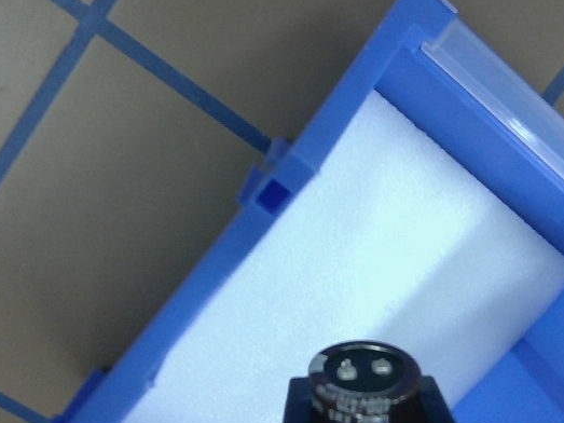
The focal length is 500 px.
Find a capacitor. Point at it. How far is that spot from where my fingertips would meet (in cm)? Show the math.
Where the fingertips would meet: at (361, 406), depth: about 16.0 cm
Capacitor: at (366, 381), depth: about 13.2 cm
Ahead = object depth - fingertip depth = 13.2 - 16.0 = -2.8 cm
Right of the fingertips: about -0.1 cm
Down from the fingertips: about -1.7 cm
Distance = sqrt(ahead^2 + right^2 + down^2) = sqrt((-2.8)^2 + (-0.1)^2 + (-1.7)^2) = 3.3 cm
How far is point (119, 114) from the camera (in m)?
0.291
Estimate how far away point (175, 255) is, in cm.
31.4
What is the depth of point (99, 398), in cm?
22.0
